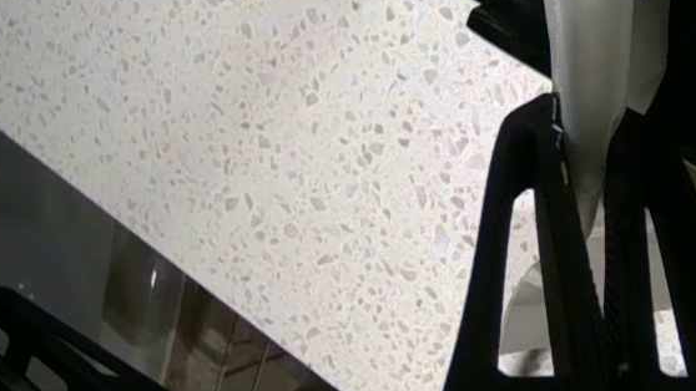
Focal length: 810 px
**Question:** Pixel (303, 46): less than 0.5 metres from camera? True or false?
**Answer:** True

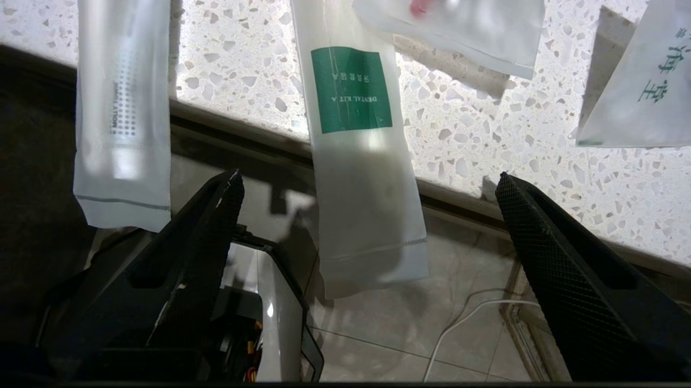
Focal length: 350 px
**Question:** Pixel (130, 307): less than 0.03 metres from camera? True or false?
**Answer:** False

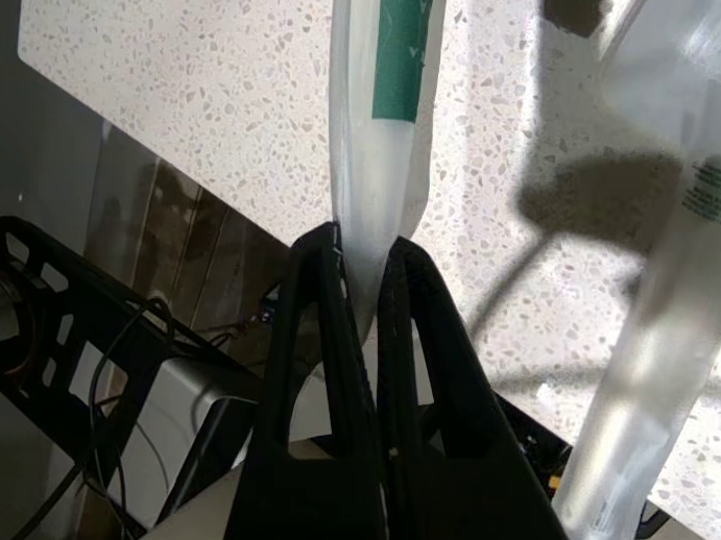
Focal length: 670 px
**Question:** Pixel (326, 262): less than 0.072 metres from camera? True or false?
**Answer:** False

